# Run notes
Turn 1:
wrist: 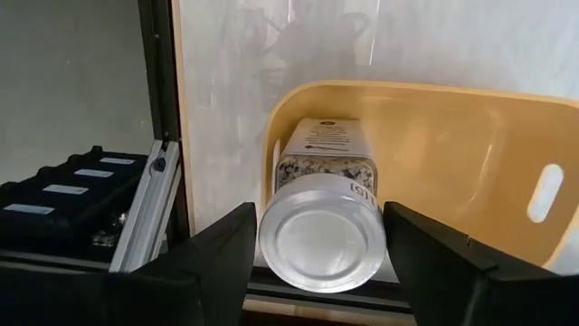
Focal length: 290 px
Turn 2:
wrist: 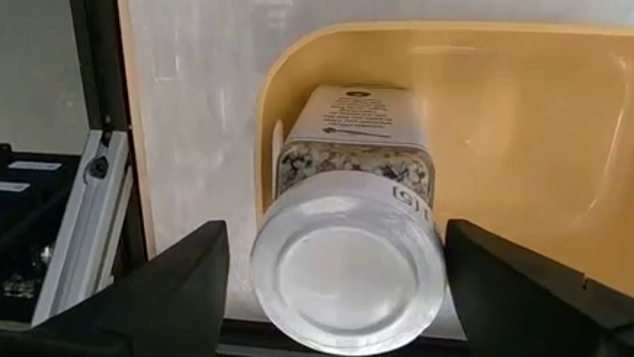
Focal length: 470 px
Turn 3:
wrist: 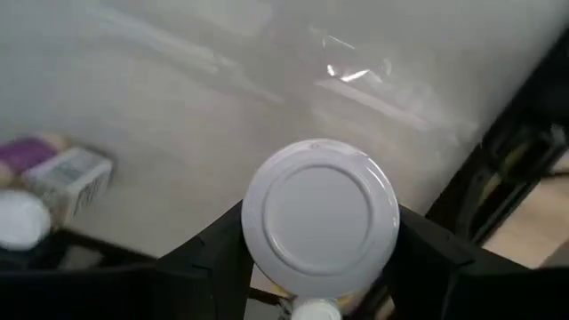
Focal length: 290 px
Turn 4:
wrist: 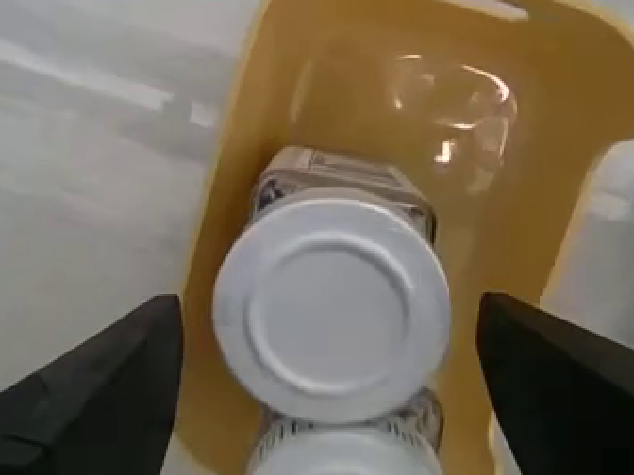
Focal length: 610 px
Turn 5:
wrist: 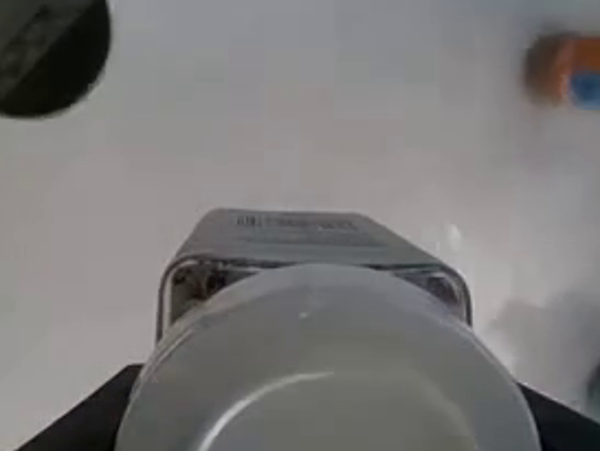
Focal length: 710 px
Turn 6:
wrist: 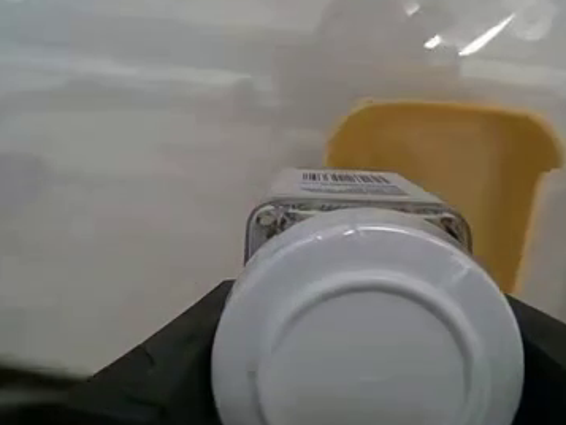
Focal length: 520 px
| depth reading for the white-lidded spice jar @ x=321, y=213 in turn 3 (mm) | 83 |
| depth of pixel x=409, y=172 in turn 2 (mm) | 119 |
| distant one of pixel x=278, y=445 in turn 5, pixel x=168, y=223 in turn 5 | pixel x=168, y=223 in turn 5 |
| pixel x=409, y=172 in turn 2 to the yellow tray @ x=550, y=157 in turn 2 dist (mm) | 116 |
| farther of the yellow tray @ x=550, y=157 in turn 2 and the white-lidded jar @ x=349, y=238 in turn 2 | yellow tray |
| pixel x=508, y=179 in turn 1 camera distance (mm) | 182 |
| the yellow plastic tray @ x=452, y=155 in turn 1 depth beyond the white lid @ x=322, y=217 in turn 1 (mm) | 96 |
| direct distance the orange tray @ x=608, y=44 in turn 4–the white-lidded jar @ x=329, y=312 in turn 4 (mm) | 99 |
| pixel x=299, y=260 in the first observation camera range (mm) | 109 |
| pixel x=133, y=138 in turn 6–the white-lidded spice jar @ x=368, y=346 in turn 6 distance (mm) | 255 |
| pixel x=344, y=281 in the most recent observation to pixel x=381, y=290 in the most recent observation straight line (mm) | 5 |
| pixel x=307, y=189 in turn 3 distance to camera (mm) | 84 |
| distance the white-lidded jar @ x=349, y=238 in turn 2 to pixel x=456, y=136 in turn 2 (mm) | 118 |
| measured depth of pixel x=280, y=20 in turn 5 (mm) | 340 |
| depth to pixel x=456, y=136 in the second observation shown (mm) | 207 |
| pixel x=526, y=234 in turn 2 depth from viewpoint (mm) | 220 |
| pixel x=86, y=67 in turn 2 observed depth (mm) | 214 |
